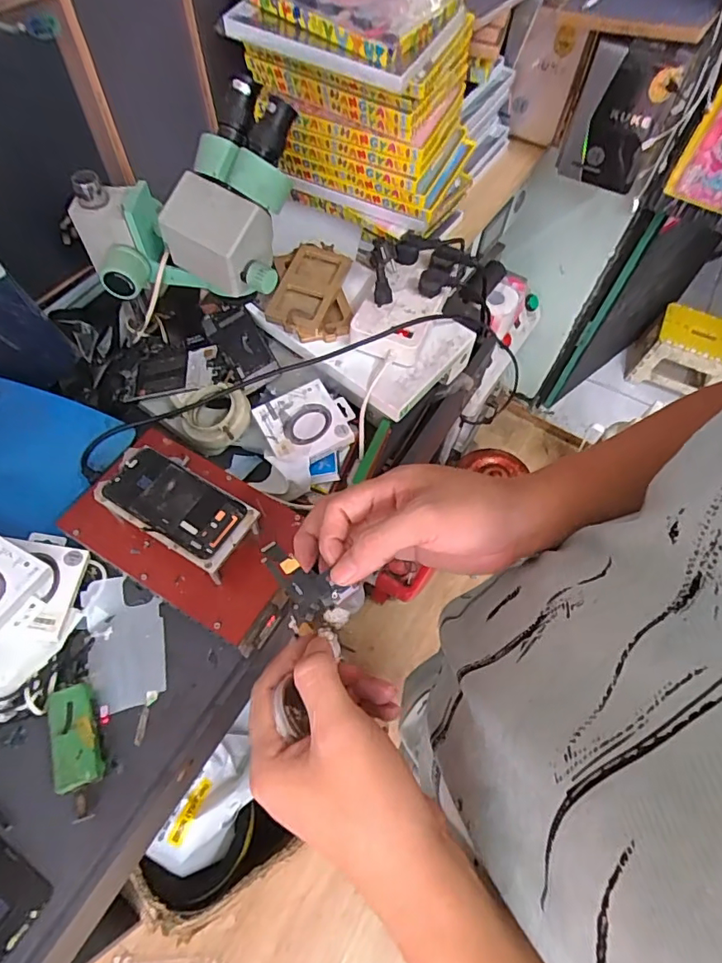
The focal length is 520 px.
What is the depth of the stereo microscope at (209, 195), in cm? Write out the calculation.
Edge pixels: (72, 184), (290, 184)
Physical size ~ 27.5 cm
Apparent size = 290 - 72 = 218 px
Depth = focal length * physical size / apparent size = 520 * 27.5 / 218 = 65.6 cm
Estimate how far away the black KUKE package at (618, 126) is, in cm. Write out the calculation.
Edge pixels: (655, 42), (602, 189)
Physical size ~ 27.2 cm
Apparent size = sqrt((655 - 602)**2 + (189 - 42)**2) = 156 px
Depth = focal length * physical size / apparent size = 520 * 27.2 / 156 = 90.7 cm
